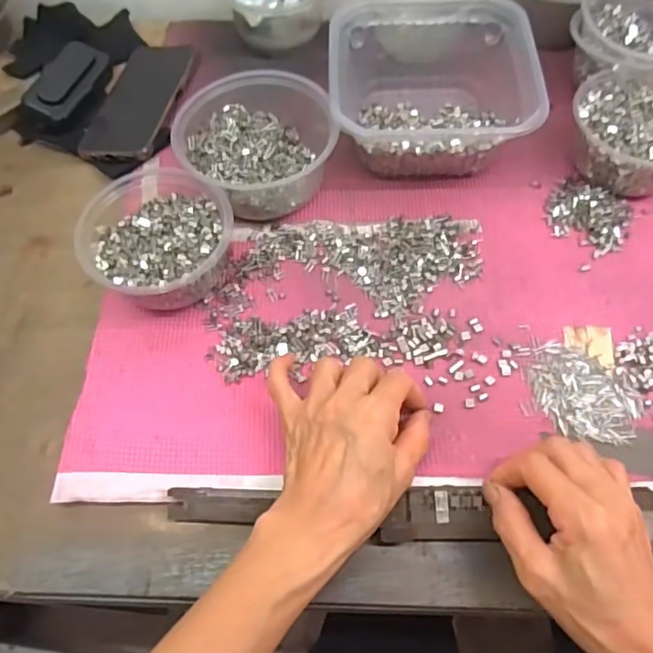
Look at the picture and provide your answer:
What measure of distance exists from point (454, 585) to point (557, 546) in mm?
89

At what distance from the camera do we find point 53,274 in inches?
18.91

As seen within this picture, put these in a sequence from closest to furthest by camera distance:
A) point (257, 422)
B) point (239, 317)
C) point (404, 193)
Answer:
1. point (257, 422)
2. point (239, 317)
3. point (404, 193)

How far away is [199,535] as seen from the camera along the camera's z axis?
375 mm

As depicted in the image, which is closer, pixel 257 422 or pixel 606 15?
pixel 257 422

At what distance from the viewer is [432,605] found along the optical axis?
357mm

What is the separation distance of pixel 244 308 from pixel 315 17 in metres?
0.336

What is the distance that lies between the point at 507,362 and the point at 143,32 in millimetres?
541

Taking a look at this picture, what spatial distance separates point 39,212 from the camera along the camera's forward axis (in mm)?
527

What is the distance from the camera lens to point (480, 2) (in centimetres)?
50.3

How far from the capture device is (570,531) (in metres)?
0.294

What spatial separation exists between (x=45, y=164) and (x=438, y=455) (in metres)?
0.467

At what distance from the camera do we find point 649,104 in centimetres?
48.1

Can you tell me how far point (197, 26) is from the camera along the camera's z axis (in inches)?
25.11

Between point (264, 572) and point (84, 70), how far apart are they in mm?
524

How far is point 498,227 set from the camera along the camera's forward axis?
18.84 inches

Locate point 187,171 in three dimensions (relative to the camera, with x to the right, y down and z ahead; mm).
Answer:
(-109, -122, 441)

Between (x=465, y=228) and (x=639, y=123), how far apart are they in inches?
6.43

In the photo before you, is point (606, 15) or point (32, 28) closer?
point (606, 15)

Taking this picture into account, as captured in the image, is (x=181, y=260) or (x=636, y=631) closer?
(x=636, y=631)

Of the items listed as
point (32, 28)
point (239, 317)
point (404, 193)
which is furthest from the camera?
point (32, 28)

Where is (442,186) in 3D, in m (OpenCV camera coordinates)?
(0.104, -0.126, 0.503)

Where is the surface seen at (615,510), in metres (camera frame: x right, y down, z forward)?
(0.152, 0.097, 0.295)
